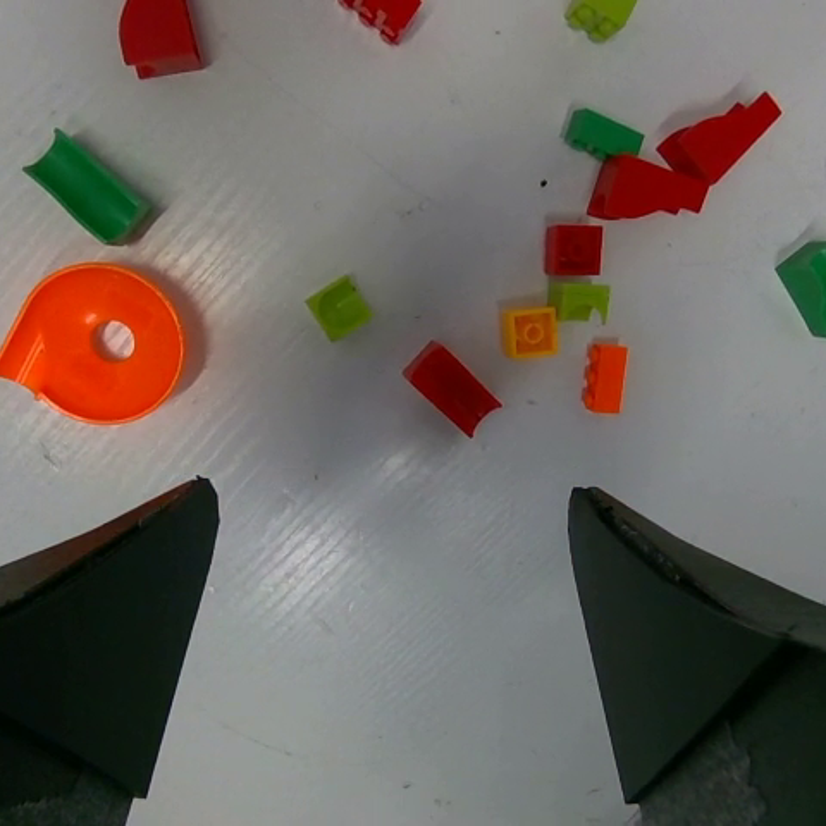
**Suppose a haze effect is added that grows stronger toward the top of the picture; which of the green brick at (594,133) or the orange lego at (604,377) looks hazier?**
The green brick

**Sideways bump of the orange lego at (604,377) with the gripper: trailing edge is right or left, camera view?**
Left

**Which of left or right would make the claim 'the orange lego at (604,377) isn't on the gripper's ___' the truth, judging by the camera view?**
Left

